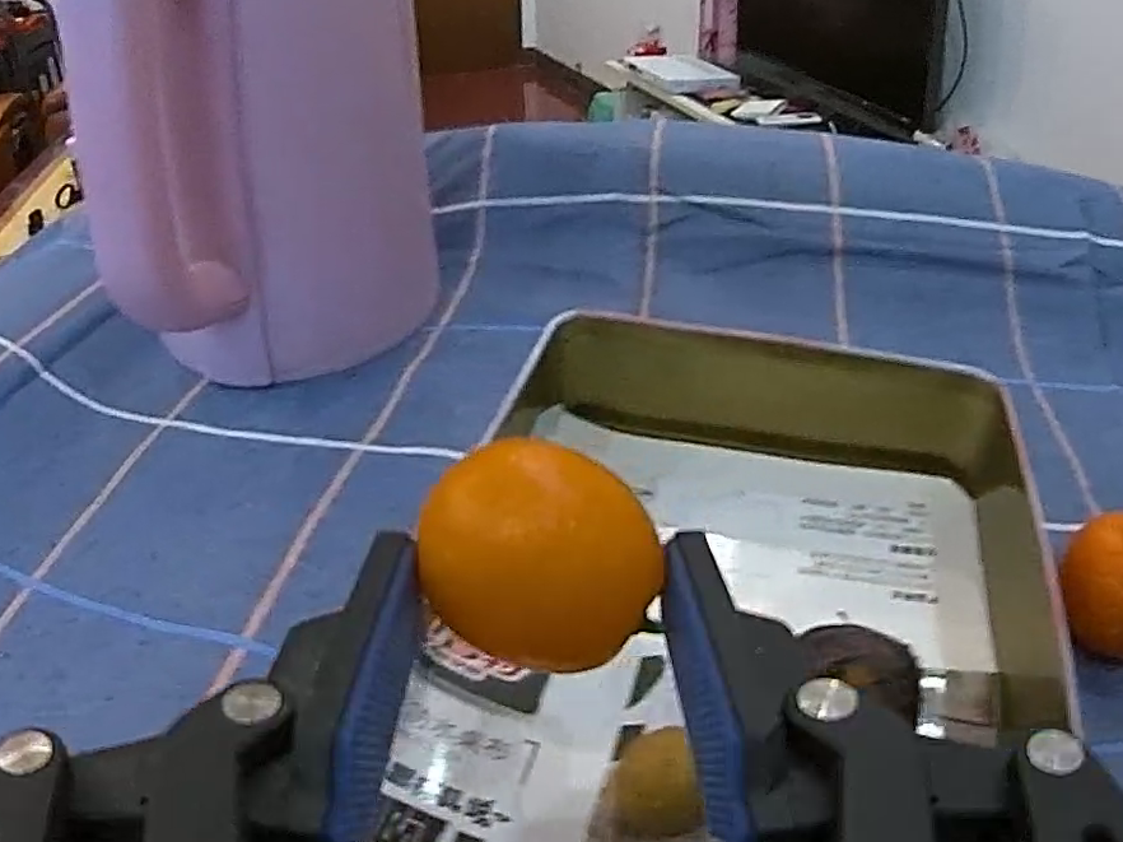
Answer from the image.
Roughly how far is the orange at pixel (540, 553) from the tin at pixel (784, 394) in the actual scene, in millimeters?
162 mm
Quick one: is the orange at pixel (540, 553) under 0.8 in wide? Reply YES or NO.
NO
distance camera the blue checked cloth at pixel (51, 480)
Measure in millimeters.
244 mm
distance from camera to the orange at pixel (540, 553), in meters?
0.105 m
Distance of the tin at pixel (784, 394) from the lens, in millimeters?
245 mm
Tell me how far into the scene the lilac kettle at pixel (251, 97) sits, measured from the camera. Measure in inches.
9.7 in
